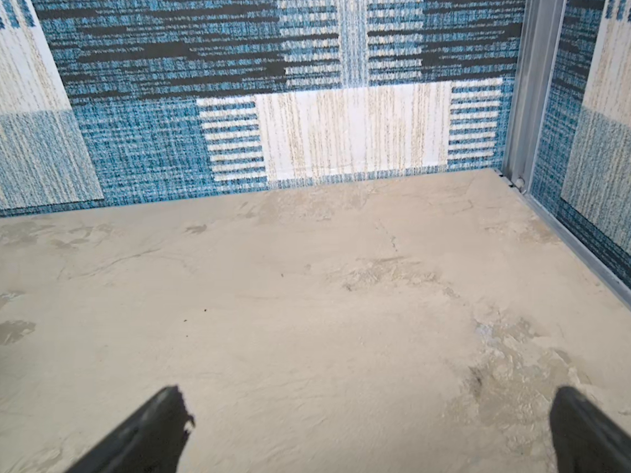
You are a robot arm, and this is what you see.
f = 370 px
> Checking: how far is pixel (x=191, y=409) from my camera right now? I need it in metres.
Maybe 0.261 metres.
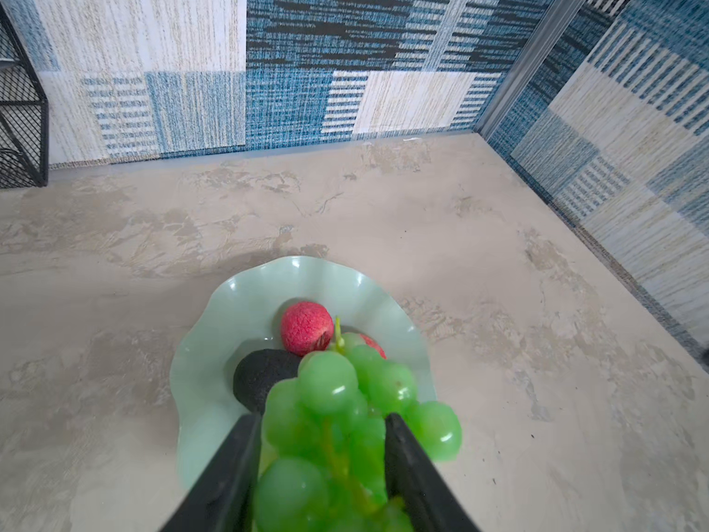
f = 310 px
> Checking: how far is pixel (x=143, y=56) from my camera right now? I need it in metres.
Maybe 0.341 metres.
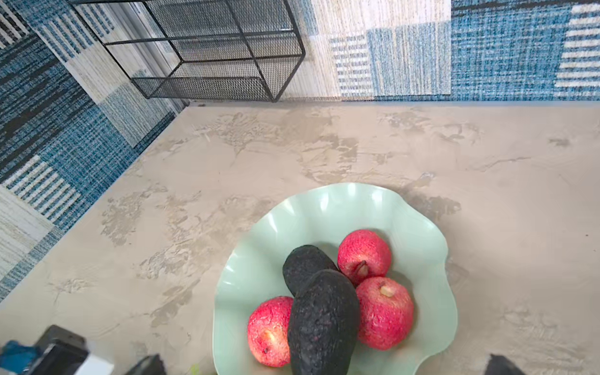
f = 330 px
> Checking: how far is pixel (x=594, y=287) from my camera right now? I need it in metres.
Maybe 0.269 metres.
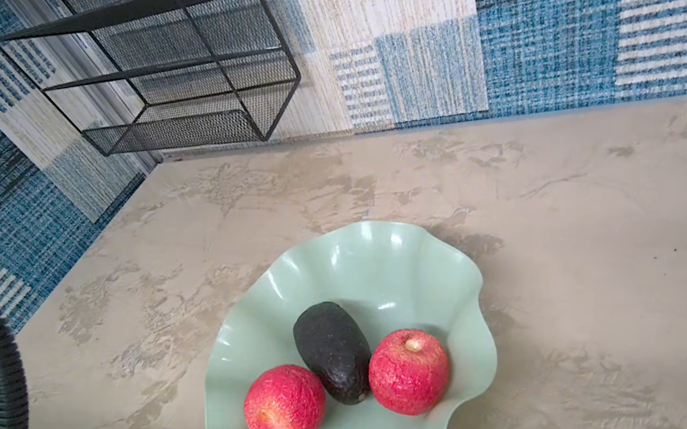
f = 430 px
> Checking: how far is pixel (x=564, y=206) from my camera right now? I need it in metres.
Maybe 0.400 metres.
